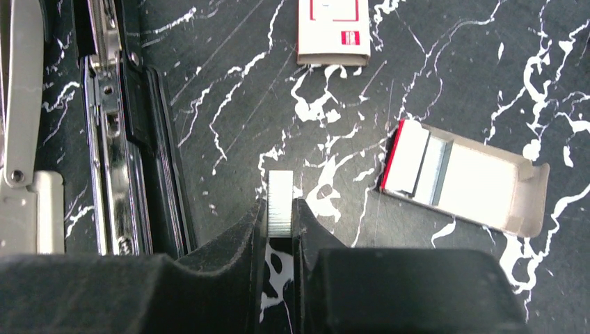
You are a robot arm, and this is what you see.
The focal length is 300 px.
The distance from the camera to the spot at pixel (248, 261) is eight centimetres.
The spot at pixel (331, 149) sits sixteen centimetres from the camera.
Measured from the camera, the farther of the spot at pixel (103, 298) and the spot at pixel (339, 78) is the spot at pixel (339, 78).
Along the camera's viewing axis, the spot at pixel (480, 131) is sixteen centimetres out.
